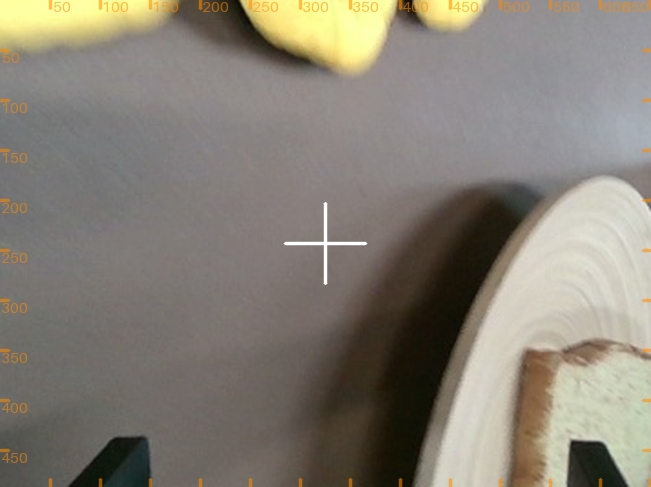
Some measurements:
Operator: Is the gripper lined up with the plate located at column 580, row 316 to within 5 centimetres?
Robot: Nope.
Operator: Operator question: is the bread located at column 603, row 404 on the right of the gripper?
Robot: Yep.
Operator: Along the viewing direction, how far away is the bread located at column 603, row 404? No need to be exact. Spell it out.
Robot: Thirty-seven centimetres.
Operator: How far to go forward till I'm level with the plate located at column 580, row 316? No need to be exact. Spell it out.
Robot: Twenty-one centimetres.
